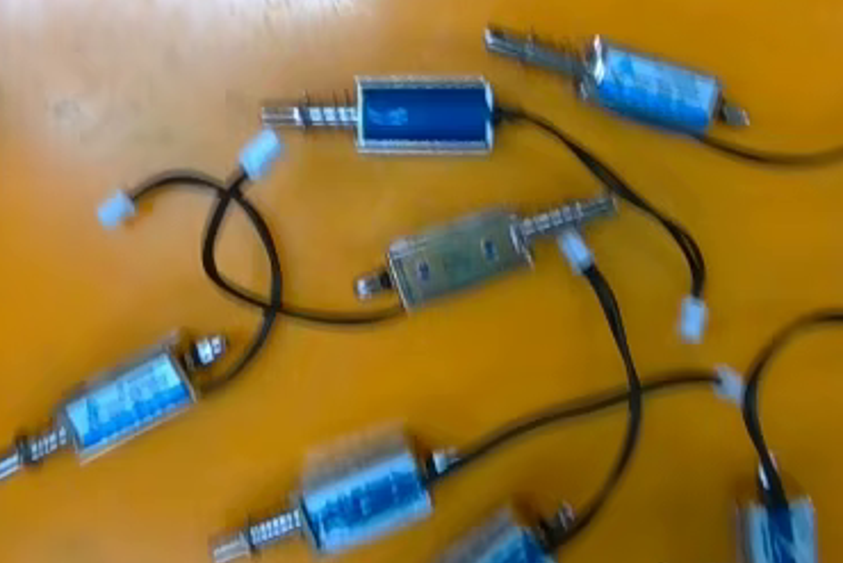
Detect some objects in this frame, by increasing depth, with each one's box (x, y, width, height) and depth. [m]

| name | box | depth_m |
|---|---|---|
| blue solenoid | [485, 25, 265, 107] | 0.194 |
| blue solenoid | [262, 75, 232, 80] | 0.196 |

